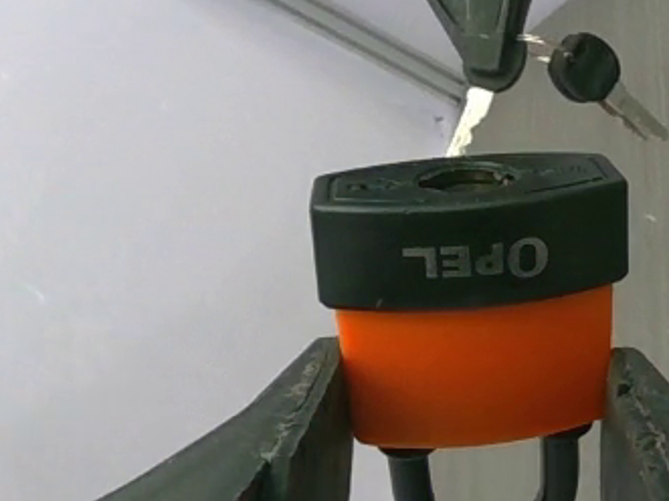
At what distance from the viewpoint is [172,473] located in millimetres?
95

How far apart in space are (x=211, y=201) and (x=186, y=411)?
0.696ft

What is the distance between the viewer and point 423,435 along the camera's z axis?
5.10 inches

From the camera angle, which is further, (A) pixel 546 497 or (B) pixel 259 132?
(B) pixel 259 132

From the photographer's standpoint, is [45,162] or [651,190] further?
[45,162]

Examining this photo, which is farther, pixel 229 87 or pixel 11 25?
pixel 229 87

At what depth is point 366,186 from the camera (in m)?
0.134

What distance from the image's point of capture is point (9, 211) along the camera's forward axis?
80.8 centimetres

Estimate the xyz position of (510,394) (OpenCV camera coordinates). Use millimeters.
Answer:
(26, 21, 126)

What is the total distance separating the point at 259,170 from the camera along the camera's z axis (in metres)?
0.941

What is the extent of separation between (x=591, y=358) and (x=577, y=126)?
0.738m

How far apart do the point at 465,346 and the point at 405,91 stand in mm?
983

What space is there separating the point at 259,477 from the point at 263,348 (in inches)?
30.87

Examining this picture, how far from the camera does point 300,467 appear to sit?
0.102 m

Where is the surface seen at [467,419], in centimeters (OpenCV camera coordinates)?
(2.0, 2.5, 12.7)

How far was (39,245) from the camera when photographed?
0.809 meters

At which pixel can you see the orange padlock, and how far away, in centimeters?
[467,243], 11.8 centimeters

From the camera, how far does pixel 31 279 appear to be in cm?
79.5

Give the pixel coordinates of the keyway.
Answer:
(455, 178)
